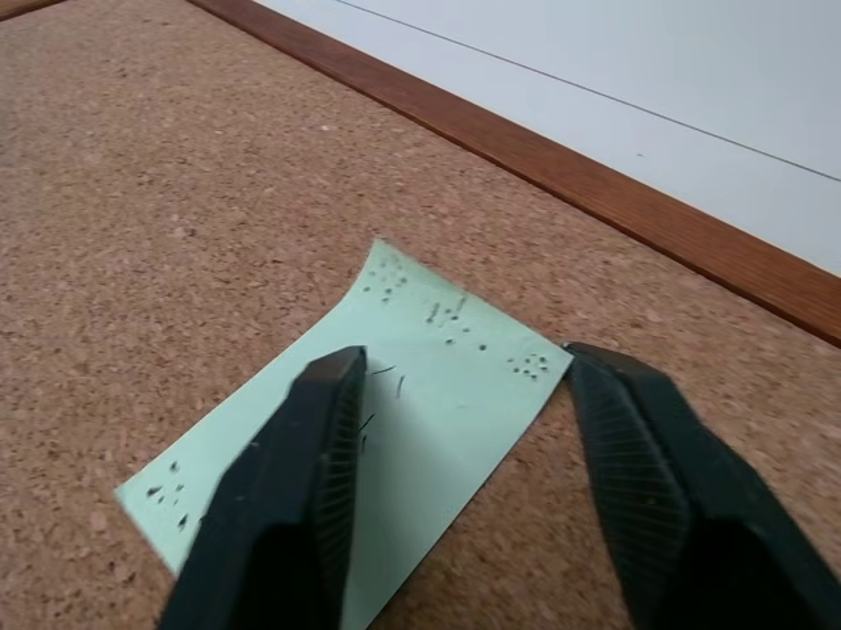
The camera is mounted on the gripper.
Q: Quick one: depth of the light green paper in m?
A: 0.104 metres
